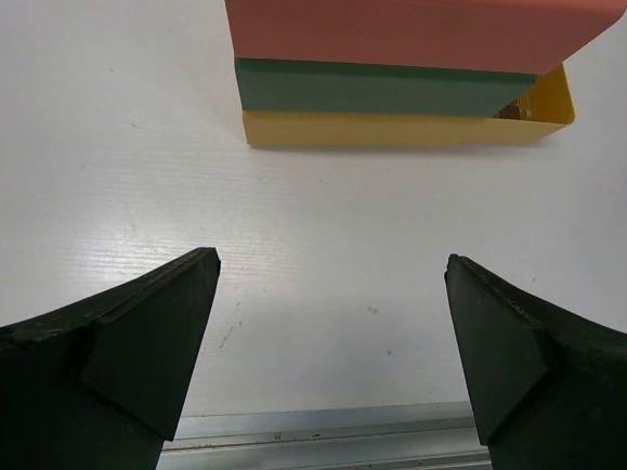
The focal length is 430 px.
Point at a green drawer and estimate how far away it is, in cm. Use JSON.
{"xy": [271, 85], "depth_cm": 26.3}
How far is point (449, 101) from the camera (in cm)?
30.3
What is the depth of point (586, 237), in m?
0.43
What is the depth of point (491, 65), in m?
0.26
